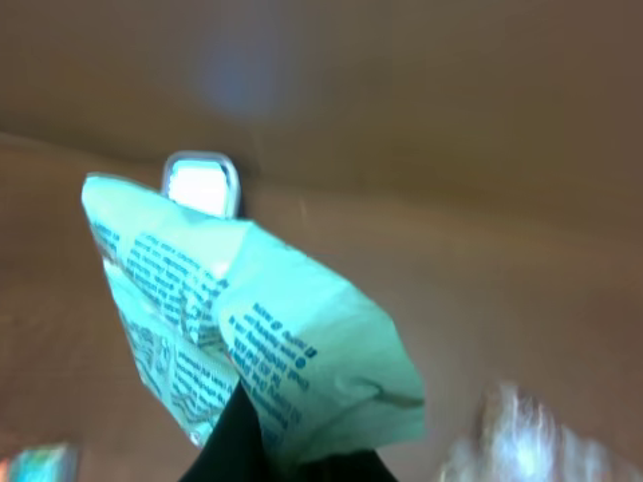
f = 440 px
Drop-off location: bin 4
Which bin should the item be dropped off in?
It should be dropped off in bin 4.
For this image, determine the depth of the point at x=149, y=279. Use inches. Use a full sentence.
The camera's distance to the point at x=149, y=279 comes out to 3.9 inches.
how far away is the green packet at x=241, y=336 from the camera in this shot
Use inches. Use a full sentence.
From the viewpoint of this photo, the green packet at x=241, y=336 is 3.1 inches away.
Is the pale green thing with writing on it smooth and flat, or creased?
Creased
How far away does the point at x=85, y=234 sit from the point where this was shot? Use inches. Use a full sentence.
The estimated depth of the point at x=85, y=234 from the camera is 22.9 inches.
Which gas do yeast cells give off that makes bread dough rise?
Carbon dioxide
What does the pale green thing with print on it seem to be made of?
It seems to be made of thin paper or plastic film.
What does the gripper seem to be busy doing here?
Holding or moving a printed packet
How far apart, point to point, are the green packet at x=241, y=336 and the point at x=193, y=42? Use inches. Use a full sentence.
The vector from the green packet at x=241, y=336 to the point at x=193, y=42 has a length of 16.9 inches.
